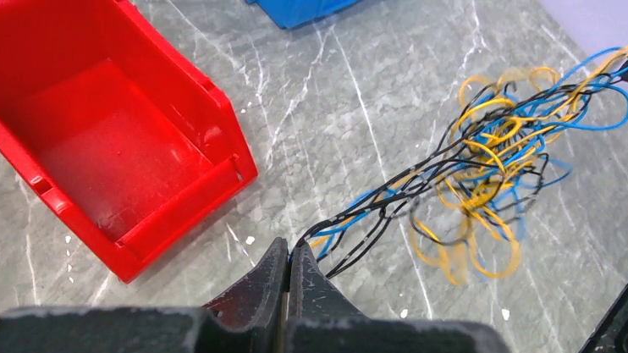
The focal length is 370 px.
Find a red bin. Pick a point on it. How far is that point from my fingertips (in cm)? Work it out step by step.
Where the fingertips would meet: at (293, 248), depth ~ 14.9 cm
Red bin: at (107, 120), depth ~ 29.2 cm
Forward = object depth - fingertip depth = 29.2 - 14.9 = 14.3 cm
Right of the fingertips ~ -15.5 cm
Down from the fingertips ~ -8.6 cm
Total distance = sqrt(forward**2 + right**2 + down**2) = sqrt(14.3**2 + (-15.5)**2 + (-8.6)**2) = 22.8 cm
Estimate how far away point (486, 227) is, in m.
0.37
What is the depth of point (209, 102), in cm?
24.3
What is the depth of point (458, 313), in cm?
32.2
